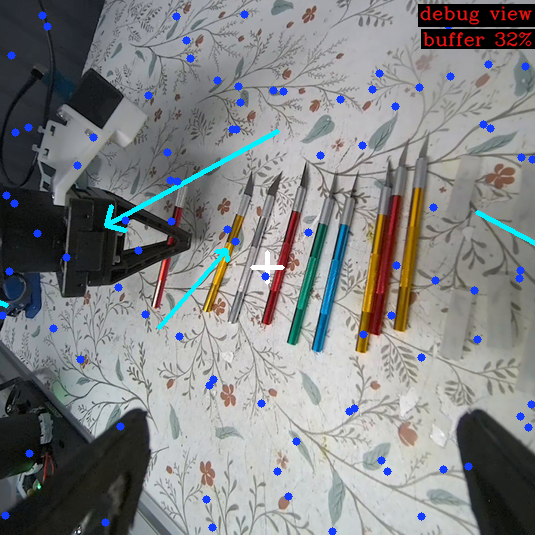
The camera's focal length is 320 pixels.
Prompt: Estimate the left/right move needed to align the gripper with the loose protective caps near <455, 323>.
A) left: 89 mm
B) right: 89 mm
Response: B

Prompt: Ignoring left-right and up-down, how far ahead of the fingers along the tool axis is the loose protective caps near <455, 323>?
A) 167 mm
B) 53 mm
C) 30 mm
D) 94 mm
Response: D

